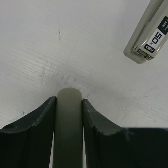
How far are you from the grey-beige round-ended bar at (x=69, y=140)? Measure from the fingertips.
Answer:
4.3 centimetres
